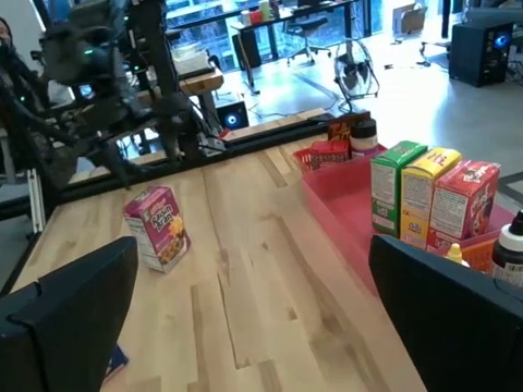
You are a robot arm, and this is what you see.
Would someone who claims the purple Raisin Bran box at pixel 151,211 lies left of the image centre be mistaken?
no
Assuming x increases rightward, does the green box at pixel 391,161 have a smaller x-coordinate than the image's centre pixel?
no
